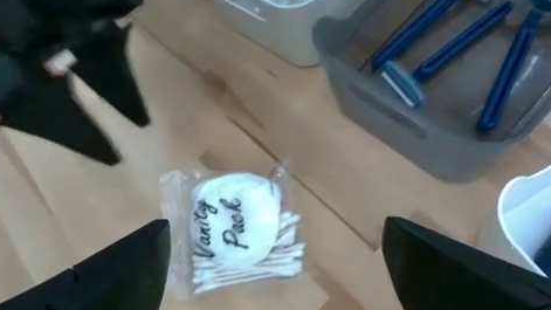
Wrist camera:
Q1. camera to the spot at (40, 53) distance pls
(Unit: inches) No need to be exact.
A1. 9 inches

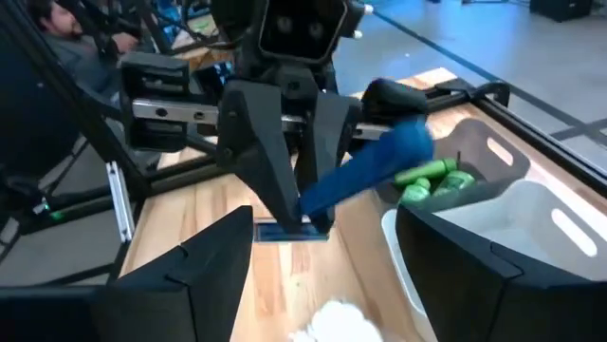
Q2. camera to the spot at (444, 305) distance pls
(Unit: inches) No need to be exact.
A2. 3 inches

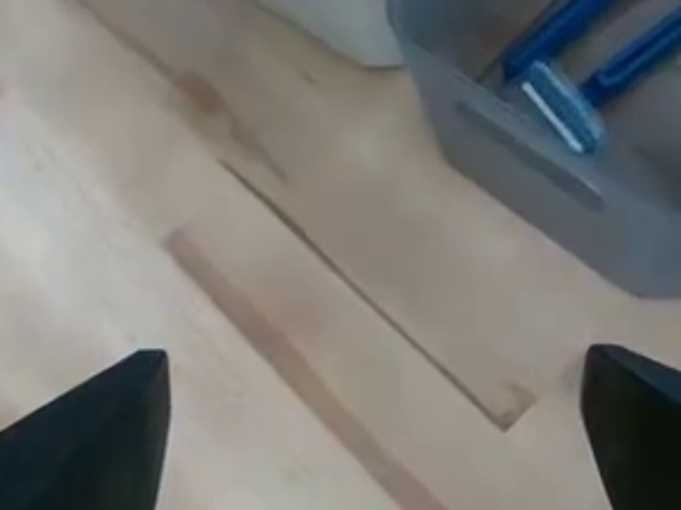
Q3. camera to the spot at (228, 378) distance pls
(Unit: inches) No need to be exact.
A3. 12 inches

